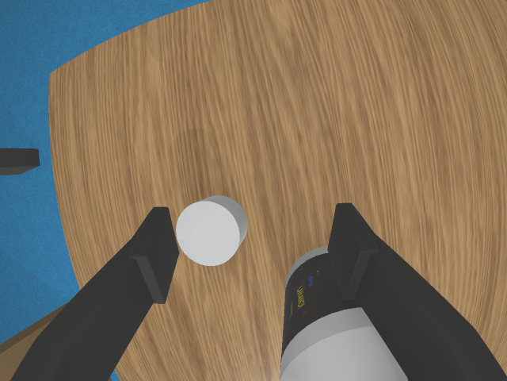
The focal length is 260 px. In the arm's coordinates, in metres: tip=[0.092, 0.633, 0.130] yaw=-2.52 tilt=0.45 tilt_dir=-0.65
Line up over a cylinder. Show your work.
Cylinder: at (211, 229)
Going straight down, the gripper lands at: (267, 204)
Error right in the picture ≈ -0.033 m
Error up in the picture ≈ -0.011 m
Picture right, in the arm's axes = (cos(yaw), sin(yaw)) = (cos(-2.52), sin(-2.52)) = (-0.813, -0.582)
Picture up, in the arm's axes = (-sin(yaw), cos(yaw)) = (0.582, -0.813)
Move = error right * picture right + error up * picture up = -0.033 * (-0.813, -0.582) + (-0.011) * (0.582, -0.813) = (0.020, 0.028) m
New position = tip + move = (0.092, 0.633) + (0.020, 0.028) = (0.112, 0.661) m
Distance to move = sqrt(0.020^2 + 0.028^2) = 0.034 m
Lined up to begin with (within 0.02 m)? 0.034 >= 0.02, so no
